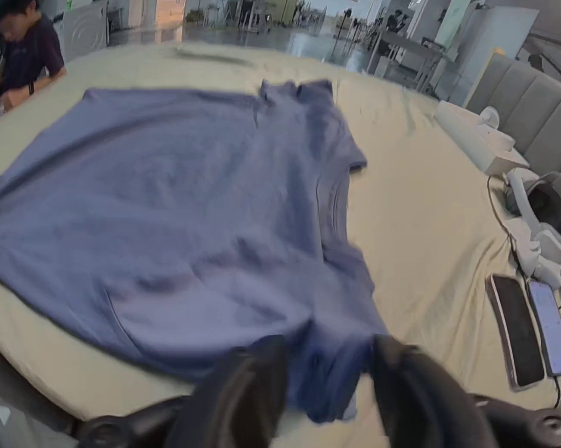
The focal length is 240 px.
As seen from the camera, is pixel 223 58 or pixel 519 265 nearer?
pixel 519 265

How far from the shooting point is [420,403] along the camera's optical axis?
0.162ft

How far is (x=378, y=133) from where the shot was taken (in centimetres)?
46.0

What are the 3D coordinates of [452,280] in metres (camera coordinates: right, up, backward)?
(0.205, -0.067, -0.239)

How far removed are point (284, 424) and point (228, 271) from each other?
0.442ft

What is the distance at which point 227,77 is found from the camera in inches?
21.77

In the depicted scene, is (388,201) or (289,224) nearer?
(289,224)

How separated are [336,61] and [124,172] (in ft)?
13.046

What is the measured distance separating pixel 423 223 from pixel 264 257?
22.6 centimetres

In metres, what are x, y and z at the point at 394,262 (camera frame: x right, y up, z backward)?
(0.126, -0.042, -0.249)

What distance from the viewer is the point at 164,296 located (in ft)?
0.630

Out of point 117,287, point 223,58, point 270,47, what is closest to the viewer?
point 117,287

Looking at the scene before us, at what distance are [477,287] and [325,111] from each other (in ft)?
1.277

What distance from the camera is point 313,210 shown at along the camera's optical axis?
0.269 meters

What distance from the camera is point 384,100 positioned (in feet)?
2.071

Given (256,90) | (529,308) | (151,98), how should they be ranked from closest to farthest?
(529,308) → (151,98) → (256,90)

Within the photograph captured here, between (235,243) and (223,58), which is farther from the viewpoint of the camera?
(223,58)

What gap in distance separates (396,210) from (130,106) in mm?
527

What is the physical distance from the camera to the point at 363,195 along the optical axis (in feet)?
1.037

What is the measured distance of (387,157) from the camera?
398 millimetres

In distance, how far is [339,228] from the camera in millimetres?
265

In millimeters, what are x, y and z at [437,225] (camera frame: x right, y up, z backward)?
(223, 0, -301)

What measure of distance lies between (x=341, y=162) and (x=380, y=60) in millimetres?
3647
